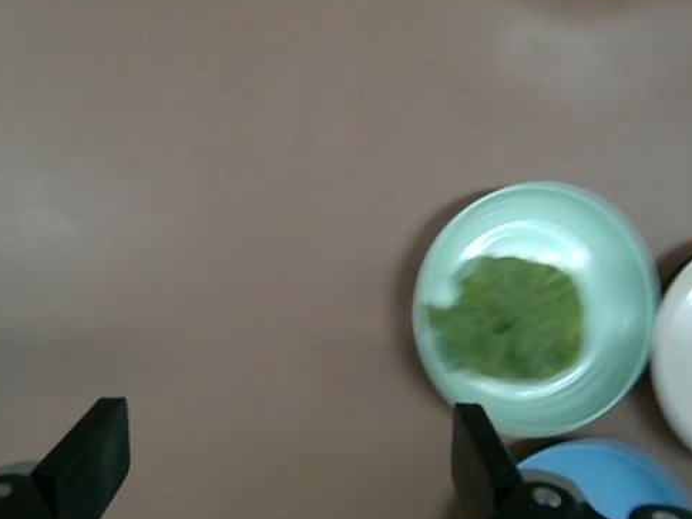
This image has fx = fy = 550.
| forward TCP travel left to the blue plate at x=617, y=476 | 28 centimeters. |
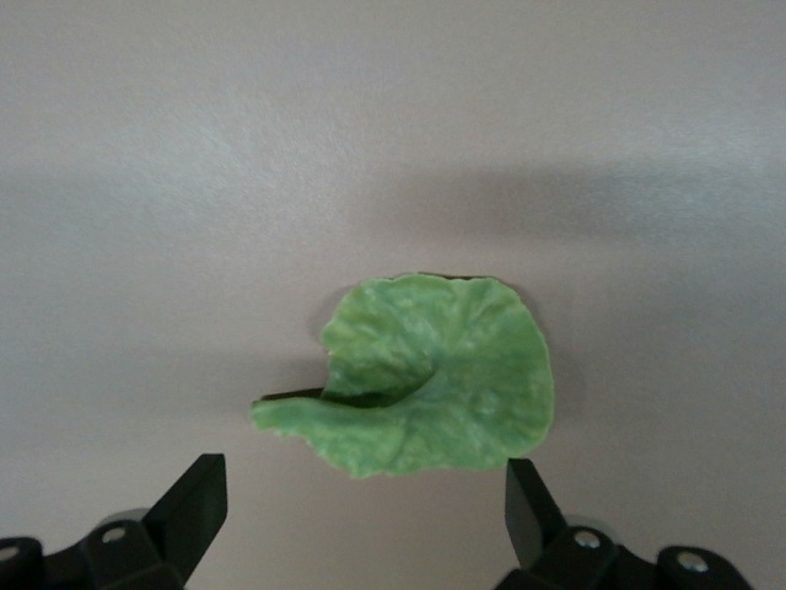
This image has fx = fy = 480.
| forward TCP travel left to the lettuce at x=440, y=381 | 7 centimeters. |
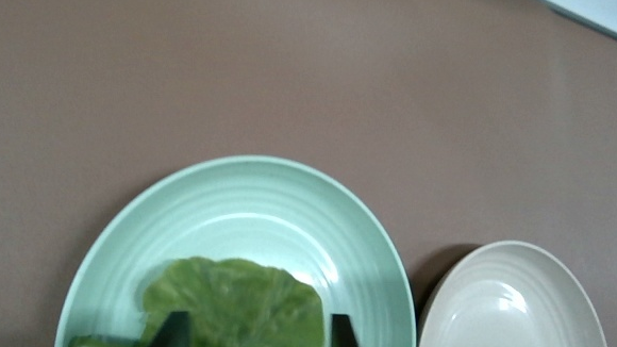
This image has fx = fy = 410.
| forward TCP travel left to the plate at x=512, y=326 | 16 centimeters. |
